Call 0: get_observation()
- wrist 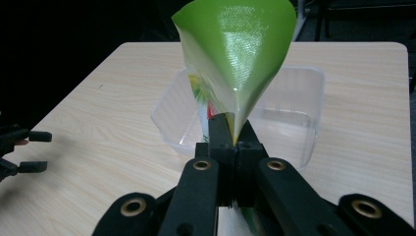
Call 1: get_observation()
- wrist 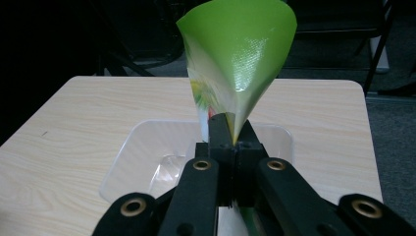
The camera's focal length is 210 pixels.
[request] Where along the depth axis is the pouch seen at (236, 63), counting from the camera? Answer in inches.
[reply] 3.5
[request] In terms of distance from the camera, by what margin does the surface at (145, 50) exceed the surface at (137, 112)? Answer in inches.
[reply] 48.8
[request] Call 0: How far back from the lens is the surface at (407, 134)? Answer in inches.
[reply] 11.4
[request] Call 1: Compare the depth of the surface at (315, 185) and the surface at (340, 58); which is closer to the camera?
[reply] surface at (315, 185)
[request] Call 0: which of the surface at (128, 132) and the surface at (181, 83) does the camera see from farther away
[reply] surface at (128, 132)
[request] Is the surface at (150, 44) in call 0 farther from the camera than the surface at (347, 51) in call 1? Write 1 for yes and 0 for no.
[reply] 0
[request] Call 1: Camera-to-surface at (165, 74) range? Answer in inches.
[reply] 67.3
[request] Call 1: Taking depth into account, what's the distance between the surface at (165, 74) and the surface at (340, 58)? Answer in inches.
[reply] 48.1
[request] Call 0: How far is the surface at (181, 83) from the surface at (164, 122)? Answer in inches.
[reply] 3.2
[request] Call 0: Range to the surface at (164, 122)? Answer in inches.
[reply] 14.2
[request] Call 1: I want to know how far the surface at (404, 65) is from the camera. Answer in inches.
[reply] 45.8
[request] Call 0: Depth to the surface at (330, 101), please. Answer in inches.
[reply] 14.1
